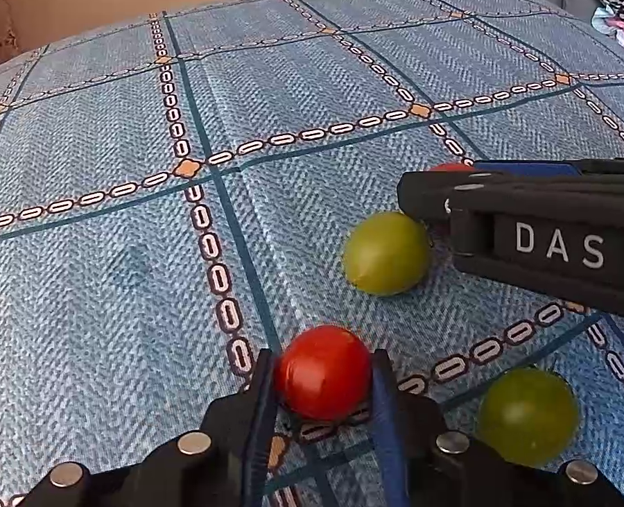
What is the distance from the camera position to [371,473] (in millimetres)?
109

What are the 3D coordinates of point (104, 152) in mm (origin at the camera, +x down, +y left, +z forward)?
(-52, 107, 198)

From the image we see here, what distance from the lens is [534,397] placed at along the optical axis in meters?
0.099

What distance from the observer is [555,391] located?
0.099 meters

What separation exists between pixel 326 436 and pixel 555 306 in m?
0.098

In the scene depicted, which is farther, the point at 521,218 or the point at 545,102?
the point at 545,102

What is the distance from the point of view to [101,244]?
0.161m

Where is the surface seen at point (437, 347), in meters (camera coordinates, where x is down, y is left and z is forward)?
(0.031, -0.042, 0.135)

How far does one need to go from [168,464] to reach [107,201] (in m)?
0.141

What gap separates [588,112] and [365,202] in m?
0.180

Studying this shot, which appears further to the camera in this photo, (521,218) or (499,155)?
(499,155)

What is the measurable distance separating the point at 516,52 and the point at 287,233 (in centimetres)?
24.6

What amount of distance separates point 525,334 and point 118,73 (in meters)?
0.289

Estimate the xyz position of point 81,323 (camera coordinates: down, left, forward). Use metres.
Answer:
(0.025, 0.083, 0.137)

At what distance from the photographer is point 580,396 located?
0.121 metres

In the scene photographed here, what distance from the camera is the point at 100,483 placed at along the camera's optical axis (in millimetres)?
68

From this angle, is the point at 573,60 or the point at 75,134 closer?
the point at 75,134

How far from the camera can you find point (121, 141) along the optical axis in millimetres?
204

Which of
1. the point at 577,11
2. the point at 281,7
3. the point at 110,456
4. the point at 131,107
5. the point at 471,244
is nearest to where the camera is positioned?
the point at 471,244

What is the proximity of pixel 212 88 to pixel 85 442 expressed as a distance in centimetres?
20.0

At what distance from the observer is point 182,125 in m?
0.211

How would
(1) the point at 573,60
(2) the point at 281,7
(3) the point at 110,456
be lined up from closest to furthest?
(3) the point at 110,456
(1) the point at 573,60
(2) the point at 281,7

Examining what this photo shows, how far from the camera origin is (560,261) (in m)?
0.066
